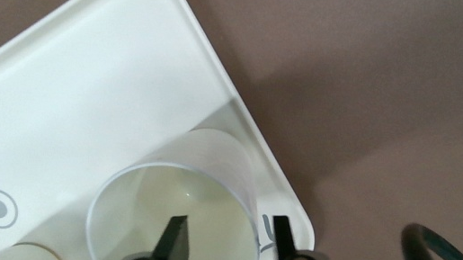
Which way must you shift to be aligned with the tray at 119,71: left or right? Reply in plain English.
The side of the gripper that the tray at 119,71 is on is the left.
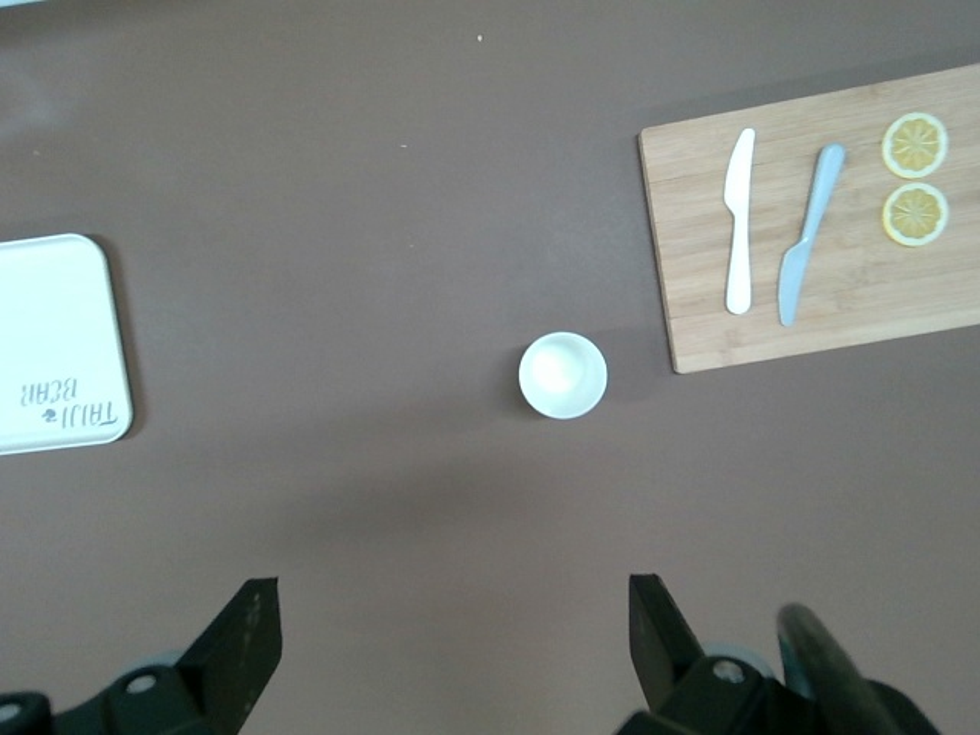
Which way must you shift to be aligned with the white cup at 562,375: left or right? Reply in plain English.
The side of the gripper that the white cup at 562,375 is on is the right.
